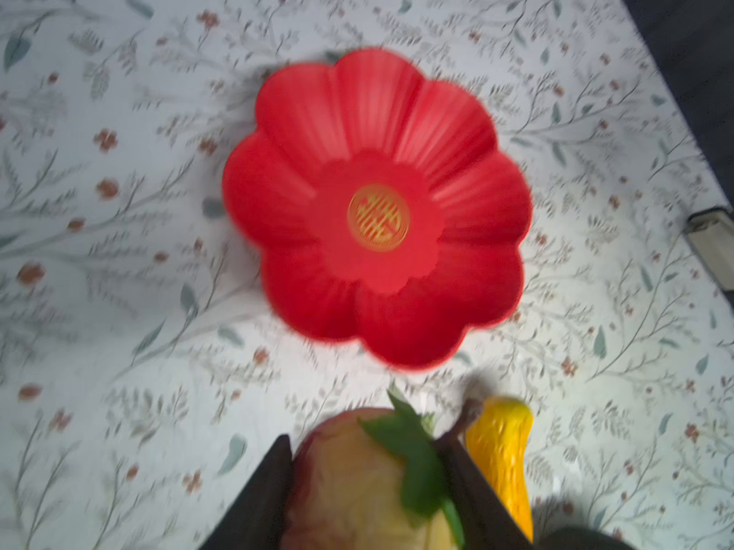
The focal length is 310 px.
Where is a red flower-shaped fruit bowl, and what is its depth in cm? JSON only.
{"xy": [377, 195], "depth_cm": 29.4}
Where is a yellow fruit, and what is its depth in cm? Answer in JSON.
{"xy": [496, 438], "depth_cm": 23.5}
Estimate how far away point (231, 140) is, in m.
0.272
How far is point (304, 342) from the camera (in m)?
0.251
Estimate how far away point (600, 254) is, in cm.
35.4
